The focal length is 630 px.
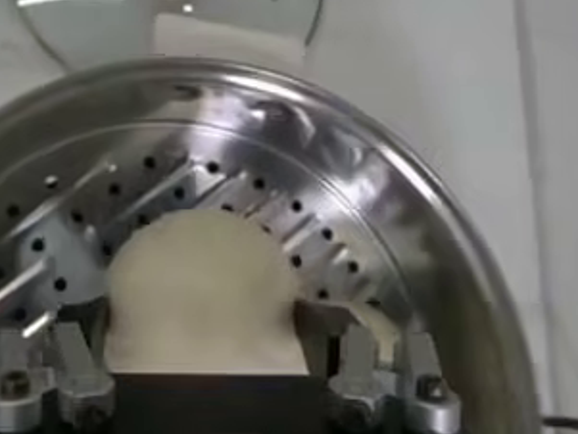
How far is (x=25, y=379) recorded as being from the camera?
146 millimetres

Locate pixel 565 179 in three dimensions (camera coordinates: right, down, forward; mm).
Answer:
(228, -34, 580)

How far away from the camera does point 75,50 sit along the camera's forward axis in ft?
1.565

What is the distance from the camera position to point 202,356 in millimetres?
216

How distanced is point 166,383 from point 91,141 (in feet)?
0.628

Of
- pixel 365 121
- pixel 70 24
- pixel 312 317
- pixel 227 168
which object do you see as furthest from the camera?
pixel 70 24

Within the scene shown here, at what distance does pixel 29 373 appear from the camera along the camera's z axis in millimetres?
148

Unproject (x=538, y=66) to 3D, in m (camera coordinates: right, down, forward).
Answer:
(0.225, -0.140, 0.619)

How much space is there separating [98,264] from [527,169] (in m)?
0.424

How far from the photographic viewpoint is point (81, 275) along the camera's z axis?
0.309m

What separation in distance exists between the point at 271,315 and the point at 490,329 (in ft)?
0.398

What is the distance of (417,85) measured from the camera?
22.88 inches

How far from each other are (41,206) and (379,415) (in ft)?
0.716

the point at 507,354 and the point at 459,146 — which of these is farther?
the point at 459,146

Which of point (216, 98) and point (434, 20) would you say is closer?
point (216, 98)

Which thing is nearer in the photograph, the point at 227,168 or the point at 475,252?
the point at 475,252

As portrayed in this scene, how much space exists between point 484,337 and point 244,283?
13.1cm

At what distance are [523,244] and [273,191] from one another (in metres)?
0.310

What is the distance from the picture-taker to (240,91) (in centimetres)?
28.9

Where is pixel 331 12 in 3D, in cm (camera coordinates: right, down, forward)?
(3.6, -18.3, 56.4)

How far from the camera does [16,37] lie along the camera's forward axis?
46.7 centimetres

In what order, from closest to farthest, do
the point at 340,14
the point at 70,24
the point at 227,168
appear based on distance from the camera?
the point at 227,168, the point at 70,24, the point at 340,14

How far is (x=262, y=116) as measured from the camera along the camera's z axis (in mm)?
310
